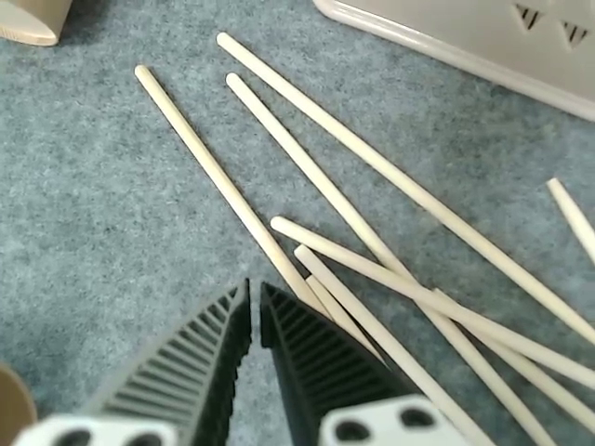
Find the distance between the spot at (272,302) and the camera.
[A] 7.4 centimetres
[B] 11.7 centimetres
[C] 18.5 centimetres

[B] 11.7 centimetres

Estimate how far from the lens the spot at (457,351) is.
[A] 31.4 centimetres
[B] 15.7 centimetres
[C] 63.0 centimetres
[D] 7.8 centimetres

[B] 15.7 centimetres

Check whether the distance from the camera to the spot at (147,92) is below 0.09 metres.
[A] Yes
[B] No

[B] No

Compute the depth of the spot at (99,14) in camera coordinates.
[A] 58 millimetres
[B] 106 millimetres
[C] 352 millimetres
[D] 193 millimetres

[D] 193 millimetres

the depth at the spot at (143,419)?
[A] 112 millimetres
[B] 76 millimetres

[B] 76 millimetres

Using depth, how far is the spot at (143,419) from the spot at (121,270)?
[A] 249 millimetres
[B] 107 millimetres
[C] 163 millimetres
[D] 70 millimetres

[B] 107 millimetres

